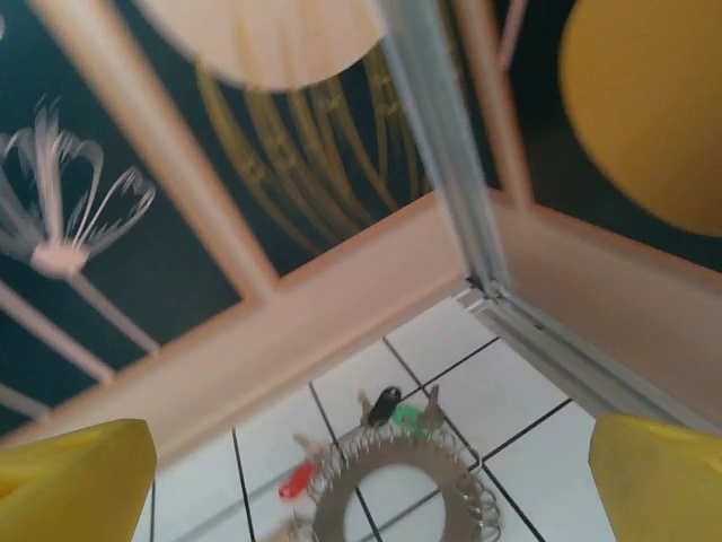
Query: For the log: distance between the red key at (296, 480) and the dark key at (384, 400)?
A: 0.07 metres
B: 0.11 metres
Result: B: 0.11 metres
Query: For the log: distance between the point at (148, 348) and the point at (561, 31)?
A: 0.47 metres
B: 1.86 metres
C: 0.93 metres
Result: A: 0.47 metres
Query: For the log: distance between the green key at (406, 417) and the point at (461, 291)?
A: 0.19 metres
B: 0.10 metres
Result: A: 0.19 metres
Query: For the log: distance between the point at (155, 419) and the point at (686, 212)?
A: 0.18 metres
B: 0.31 metres
C: 0.54 metres
D: 0.93 metres
Result: C: 0.54 metres
Query: For the log: distance between the point at (410, 193) and the point at (463, 312)?
A: 0.25 metres
B: 0.15 metres
Result: B: 0.15 metres
Query: For the point at (561, 31) and the point at (155, 419), whose distance to the camera is larger?
A: the point at (155, 419)
B: the point at (561, 31)
Result: A: the point at (155, 419)
